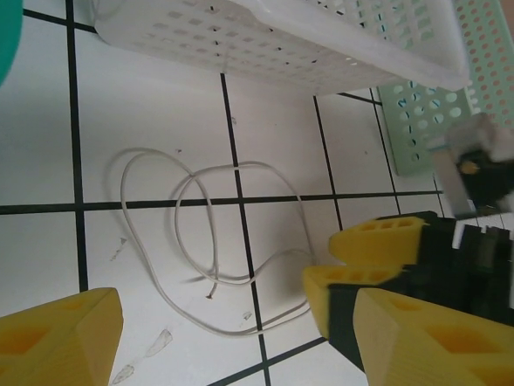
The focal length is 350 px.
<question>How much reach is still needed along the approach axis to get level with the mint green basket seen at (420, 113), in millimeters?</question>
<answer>Along where the gripper points, the separation between its tips and the mint green basket seen at (420, 113) is 263 mm.</answer>
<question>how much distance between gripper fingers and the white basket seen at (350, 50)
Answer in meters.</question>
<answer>The separation between the fingertips and the white basket seen at (350, 50) measures 0.11 m.</answer>
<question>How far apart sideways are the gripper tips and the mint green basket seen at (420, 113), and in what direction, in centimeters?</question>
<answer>The lateral offset of the mint green basket seen at (420, 113) from the gripper fingertips is 18 cm right.</answer>
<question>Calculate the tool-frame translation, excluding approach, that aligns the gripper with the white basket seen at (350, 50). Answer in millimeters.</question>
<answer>To line the gripper up with the white basket seen at (350, 50) in its own frame, it should move 48 mm right and 56 mm up.</answer>
